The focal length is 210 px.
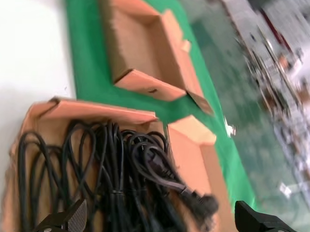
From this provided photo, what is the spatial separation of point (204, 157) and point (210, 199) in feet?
0.554

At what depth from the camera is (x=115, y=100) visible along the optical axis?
1.226 feet

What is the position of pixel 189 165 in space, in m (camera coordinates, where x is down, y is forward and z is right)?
(0.103, 0.437, 0.071)

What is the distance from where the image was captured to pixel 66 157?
0.846 ft

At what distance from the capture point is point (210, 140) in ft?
1.717

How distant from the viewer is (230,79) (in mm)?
3814

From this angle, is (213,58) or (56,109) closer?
(56,109)

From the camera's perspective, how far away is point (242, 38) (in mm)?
5129

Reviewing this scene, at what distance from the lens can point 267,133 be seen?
12.562 ft

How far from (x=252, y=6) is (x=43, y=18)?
232.48 inches

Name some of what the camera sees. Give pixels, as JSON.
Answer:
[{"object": "cords", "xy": [121, 189]}]

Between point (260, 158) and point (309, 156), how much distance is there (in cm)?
156.9

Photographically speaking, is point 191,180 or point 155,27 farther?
point 155,27

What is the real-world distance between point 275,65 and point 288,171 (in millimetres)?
2291

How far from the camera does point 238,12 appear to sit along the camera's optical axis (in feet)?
17.332

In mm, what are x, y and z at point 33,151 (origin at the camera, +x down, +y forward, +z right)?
(39, 235, -137)

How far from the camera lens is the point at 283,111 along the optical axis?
4297 mm

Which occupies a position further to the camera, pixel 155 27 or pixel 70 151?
pixel 155 27
